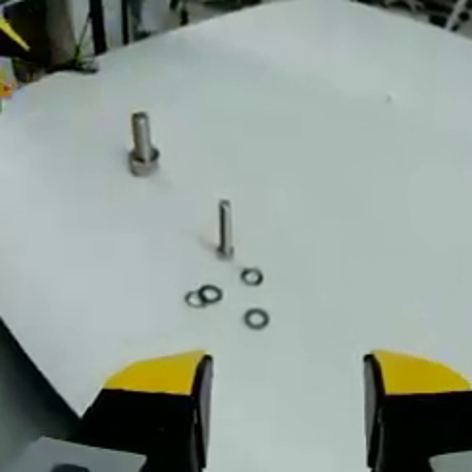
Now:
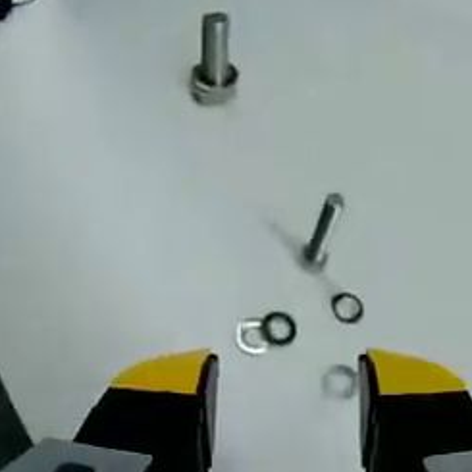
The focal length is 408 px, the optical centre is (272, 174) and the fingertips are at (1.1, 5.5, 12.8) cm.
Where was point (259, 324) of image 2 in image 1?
[196, 294]
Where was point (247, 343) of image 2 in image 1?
[190, 305]
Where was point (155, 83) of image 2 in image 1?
[99, 168]
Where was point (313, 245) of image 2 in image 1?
[222, 244]
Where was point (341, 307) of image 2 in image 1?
[249, 277]
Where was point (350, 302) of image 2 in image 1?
[254, 273]
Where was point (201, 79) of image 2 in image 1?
[135, 159]
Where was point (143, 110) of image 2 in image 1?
[98, 186]
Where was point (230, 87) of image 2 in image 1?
[154, 162]
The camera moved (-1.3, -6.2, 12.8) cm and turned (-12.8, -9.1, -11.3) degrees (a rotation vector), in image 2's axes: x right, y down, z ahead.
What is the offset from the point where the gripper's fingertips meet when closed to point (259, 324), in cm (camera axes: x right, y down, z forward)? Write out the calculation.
Same point in image 1: (196, 294)
Lens distortion: small
Corrected for the turn = (196, 294) rotated by (12.8, 9.1, 11.3) degrees = (251, 189)
Parallax in y = 189 - 324 = -135 px
Pixels from centre = 189 - 174 = 15 px
Depth = (focal length * move down - pixels from centre * move ahead) / parallax = (408 * (-6.2) - 15 * 12.8) / (-135) = (-2529.6 - 192) / (-135) = -2721.6 / (-135) = 20.2 cm
Right of the camera ≈ -0.7 cm
Down from the camera ≈ 7.8 cm
From the fingertips = (right, down, depth) - fingertips = (-0.7, 7.8, 20.2) - (1.1, 5.5, 12.8) = (-1.8, 2.3, 7.4) cm
Would closing now pinch that exact spot? no
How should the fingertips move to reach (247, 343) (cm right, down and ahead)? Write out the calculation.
Same point in image 1: (190, 305)
Lens distortion: noticeable, but triangulation still works here
Corrected for the turn = (190, 305) rotated by (12.8, 9.1, 11.3) degrees = (244, 197)
Parallax in y = 197 - 343 = -146 px
Pixels from centre = 197 - 174 = 23 px
Depth = (focal length * move down - pixels from centre * move ahead) / parallax = (408 * (-6.2) - 23 * 12.8) / (-146) = (-2529.6 - 294.4) / (-146) = -2824 / (-146) = 19.3 cm
Right of the camera ≈ -1.3 cm
Down from the camera ≈ 8.5 cm
From the fingertips = (right, down, depth) - fingertips = (-1.3, 8.5, 19.3) - (1.1, 5.5, 12.8) = (-2.4, 3.0, 6.5) cm
Would closing now pinch that exact spot? no
